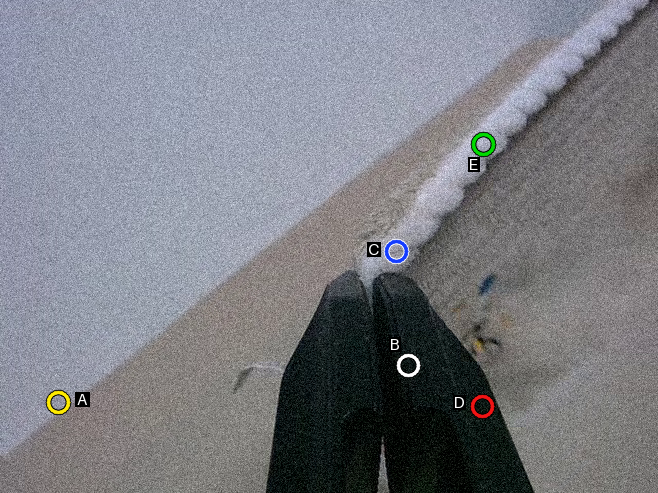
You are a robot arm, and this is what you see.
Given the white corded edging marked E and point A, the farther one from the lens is point A.
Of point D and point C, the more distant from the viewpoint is point C.
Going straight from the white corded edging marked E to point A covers 0.67 m.
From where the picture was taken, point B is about 0.06 m away.
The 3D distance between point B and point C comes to 0.04 m.
